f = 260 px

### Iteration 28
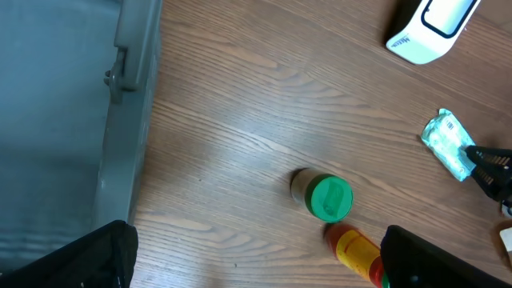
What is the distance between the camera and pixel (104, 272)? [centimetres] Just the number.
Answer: 8.2
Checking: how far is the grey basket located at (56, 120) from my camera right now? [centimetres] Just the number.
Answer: 35.8

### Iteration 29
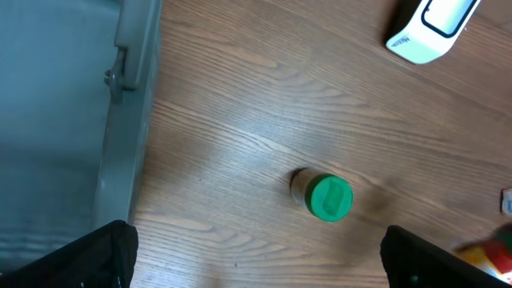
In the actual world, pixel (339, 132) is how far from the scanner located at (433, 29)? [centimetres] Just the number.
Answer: 21.7
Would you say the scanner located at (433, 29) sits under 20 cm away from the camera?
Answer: Nope.

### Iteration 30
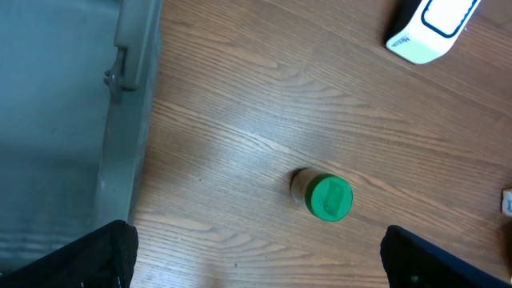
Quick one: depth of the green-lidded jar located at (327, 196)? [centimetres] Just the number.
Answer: 36.3
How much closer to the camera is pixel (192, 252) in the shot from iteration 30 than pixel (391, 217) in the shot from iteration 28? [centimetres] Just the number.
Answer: 7.6
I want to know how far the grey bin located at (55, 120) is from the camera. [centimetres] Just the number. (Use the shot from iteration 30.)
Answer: 35.4
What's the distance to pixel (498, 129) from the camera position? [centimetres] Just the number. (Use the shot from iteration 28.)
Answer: 53.3
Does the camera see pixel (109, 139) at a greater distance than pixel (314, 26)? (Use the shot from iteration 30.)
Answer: Nope.
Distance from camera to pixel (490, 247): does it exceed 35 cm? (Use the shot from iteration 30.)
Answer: Yep.
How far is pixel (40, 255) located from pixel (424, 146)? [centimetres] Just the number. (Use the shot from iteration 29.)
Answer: 65.3
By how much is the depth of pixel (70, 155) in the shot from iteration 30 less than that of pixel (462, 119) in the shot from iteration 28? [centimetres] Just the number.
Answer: 15.4
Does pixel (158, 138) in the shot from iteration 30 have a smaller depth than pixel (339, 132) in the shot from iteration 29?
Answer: Yep.
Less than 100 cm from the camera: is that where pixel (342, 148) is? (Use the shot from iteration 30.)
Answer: Yep.
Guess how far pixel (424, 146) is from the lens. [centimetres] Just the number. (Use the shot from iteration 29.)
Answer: 49.5
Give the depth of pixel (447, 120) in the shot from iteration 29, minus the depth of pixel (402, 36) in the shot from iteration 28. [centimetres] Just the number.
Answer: 7.9
